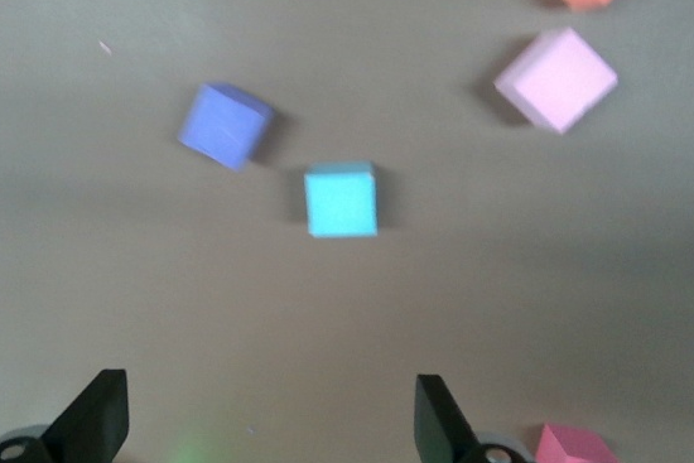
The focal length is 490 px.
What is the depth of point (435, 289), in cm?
54.0
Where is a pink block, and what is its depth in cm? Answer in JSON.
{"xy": [567, 448], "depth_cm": 53.8}
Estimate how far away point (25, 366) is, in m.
0.616
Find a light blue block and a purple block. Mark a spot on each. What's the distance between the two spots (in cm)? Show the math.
Light blue block: at (340, 188), depth: about 45.7 cm
Purple block: at (227, 120), depth: about 44.9 cm
Difference in the image plane: about 12.1 cm
Depth difference = 45.7 - 44.9 = 0.8 cm
Total distance = sqrt(difference in the image plane^2 + depth difference^2) = sqrt(12.1^2 + 0.8^2) = 12.1 cm
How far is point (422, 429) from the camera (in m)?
0.142
